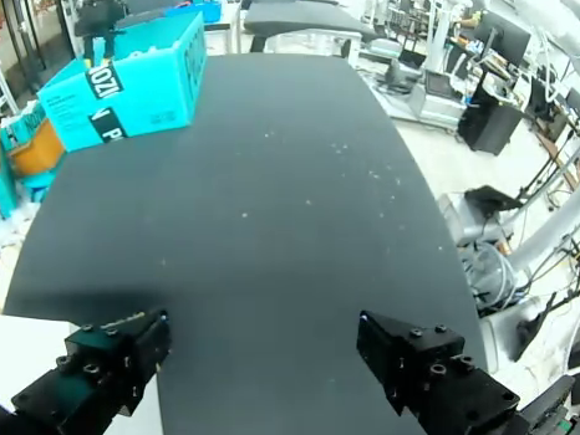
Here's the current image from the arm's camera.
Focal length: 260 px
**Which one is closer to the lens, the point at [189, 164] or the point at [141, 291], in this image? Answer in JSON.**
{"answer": "point at [141, 291]"}

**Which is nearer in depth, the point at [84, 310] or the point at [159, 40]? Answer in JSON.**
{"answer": "point at [84, 310]"}

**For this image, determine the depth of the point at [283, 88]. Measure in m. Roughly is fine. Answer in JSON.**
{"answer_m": 0.55}

